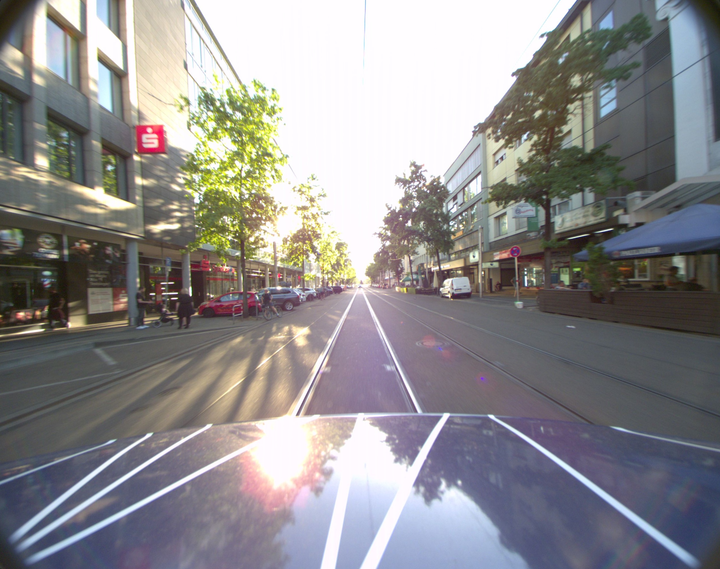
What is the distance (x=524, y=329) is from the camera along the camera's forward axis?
324 inches

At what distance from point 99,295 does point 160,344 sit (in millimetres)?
8027

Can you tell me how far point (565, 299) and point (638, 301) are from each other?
2254mm

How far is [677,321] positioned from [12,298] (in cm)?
2364

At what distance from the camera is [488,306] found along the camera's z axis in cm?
1506

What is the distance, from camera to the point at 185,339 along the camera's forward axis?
30.0ft

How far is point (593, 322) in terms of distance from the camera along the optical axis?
8.64 meters

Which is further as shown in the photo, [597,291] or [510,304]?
[510,304]

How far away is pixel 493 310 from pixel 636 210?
260 inches

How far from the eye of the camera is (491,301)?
18166 mm

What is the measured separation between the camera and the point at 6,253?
723 cm

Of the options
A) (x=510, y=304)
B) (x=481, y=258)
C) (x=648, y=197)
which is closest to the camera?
(x=648, y=197)

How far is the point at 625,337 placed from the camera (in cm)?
657

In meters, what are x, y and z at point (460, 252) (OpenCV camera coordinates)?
(12.77, -4.42, 32.52)

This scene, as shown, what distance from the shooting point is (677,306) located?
625 centimetres

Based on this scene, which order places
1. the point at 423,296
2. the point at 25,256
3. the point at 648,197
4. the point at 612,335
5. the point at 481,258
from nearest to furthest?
the point at 612,335 → the point at 25,256 → the point at 648,197 → the point at 481,258 → the point at 423,296

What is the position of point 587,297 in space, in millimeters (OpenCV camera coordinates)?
(7787, 335, 8710)

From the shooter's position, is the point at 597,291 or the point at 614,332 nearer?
the point at 614,332

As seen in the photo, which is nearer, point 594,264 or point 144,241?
point 594,264

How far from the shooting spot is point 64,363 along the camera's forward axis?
6.34 meters

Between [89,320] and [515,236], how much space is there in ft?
92.2

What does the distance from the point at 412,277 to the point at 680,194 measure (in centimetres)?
3263

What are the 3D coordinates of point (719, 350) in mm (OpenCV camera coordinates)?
(7438, 1308, 5257)
